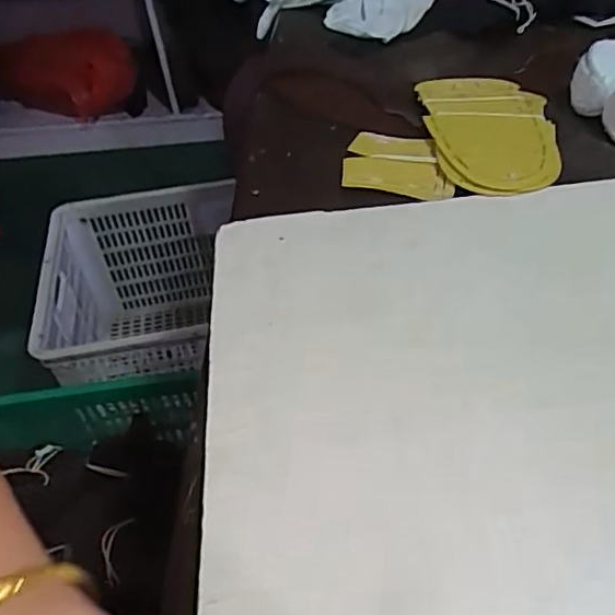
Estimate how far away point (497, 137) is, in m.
0.498
